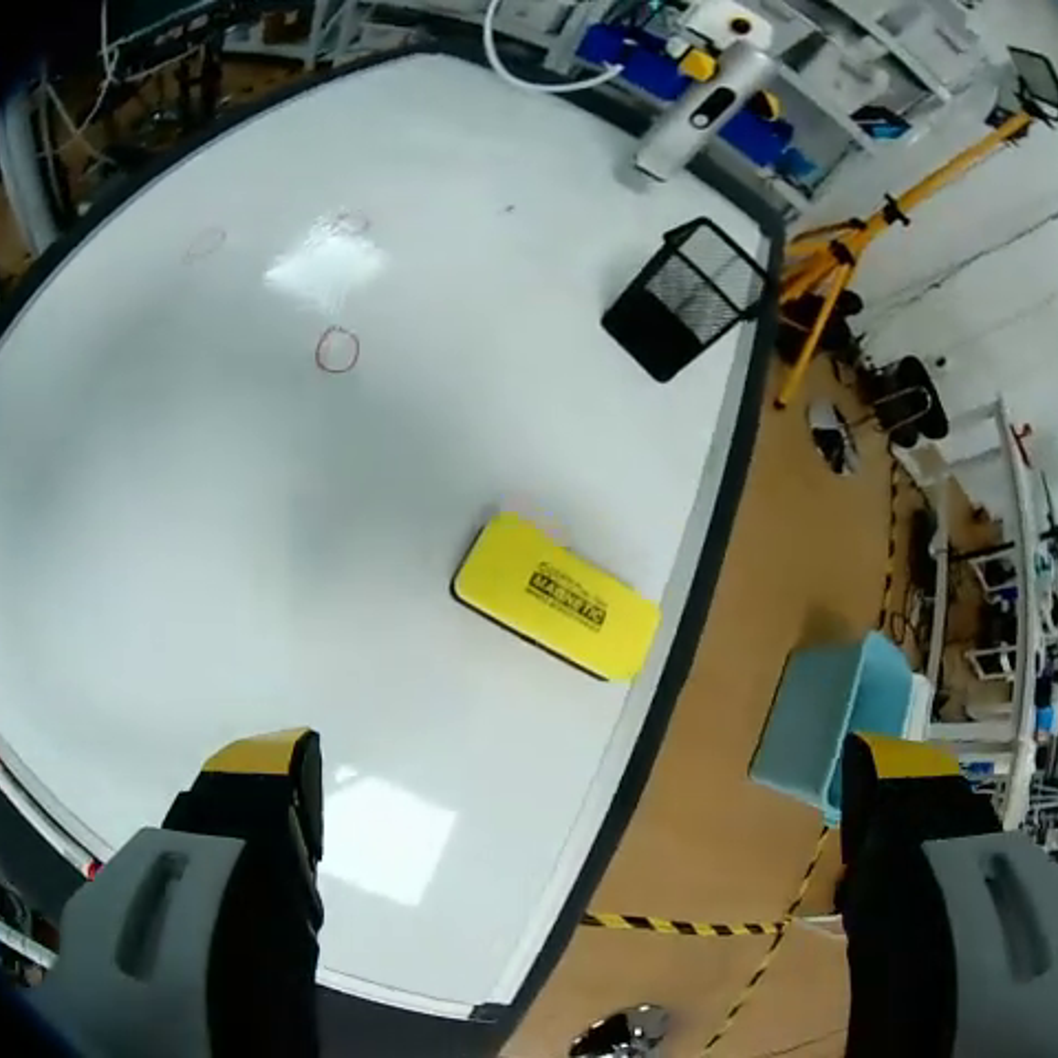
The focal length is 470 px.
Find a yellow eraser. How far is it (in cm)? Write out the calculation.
Position in the image: (519, 578)
Edge pixels: (473, 548), (647, 653)
Size in the image = sqrt((647 - 473)^2 + (653 - 548)^2) = 203 px
Actual size ≈ 10.8 cm
Distance = focal length * actual size / size in the image = 470 * 10.8 / 203 = 25.0 cm
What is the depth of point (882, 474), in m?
1.956
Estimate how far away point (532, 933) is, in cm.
20.5
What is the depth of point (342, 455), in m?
0.227
